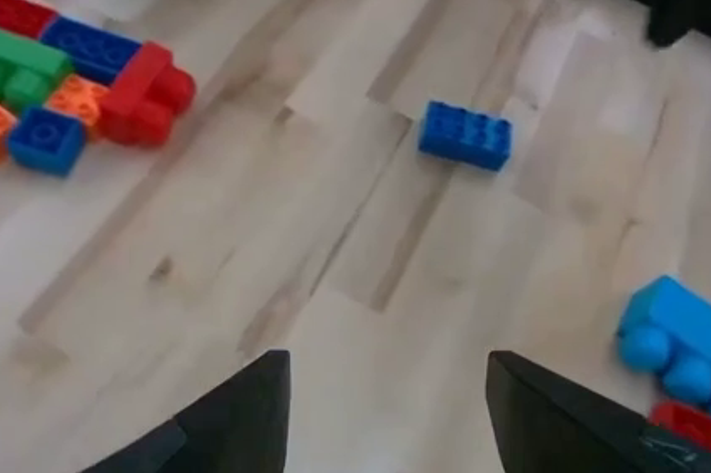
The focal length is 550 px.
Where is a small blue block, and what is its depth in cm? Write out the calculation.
Position in the image: (47, 136)
Edge pixels: (37, 171), (55, 113)
Apparent size = sqrt((55 - 37)^2 + (171 - 113)^2) = 61 px
Physical size: about 3.8 cm
Distance = focal length * physical size / apparent size = 550 * 3.8 / 61 = 34.3 cm
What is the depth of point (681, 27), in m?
0.294
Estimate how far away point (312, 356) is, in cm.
31.4
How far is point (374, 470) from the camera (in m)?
0.293
